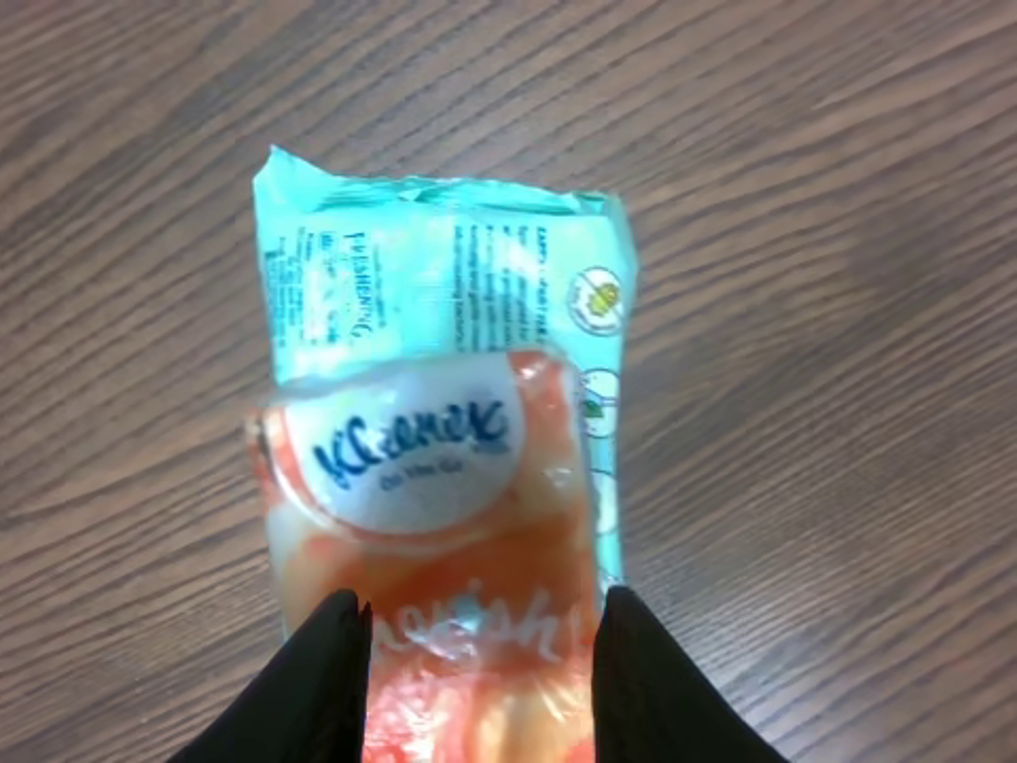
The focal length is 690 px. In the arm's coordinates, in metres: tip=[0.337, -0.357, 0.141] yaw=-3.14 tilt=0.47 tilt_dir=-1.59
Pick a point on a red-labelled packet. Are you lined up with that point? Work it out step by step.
Red-labelled packet: pixel (418, 456)
Where the gripper would land: (468, 603)
Error right in the image ≈ -0.007 m
Error up in the image ≈ 0.023 m
Image right, in the arm's axes = (cos(yaw), sin(yaw)) = (cos(-3.14), sin(-3.14)) = (-1.000, -0.002)
Image up, in the arm's axes = (-sin(yaw), cos(yaw)) = (0.002, -1.000)
Move = error right · image right + error up · image up = -0.007 · (-1.000, -0.002) + 0.023 · (0.002, -1.000) = (0.007, -0.023) m
Goal = tip + move = (0.337, -0.357) + (0.007, -0.023) = (0.344, -0.380) m
Length of the move = √(0.007² + (-0.023)²) = 0.024 m
Lined up (within 0.02 m)? 0.024 ≥ 0.02, so no
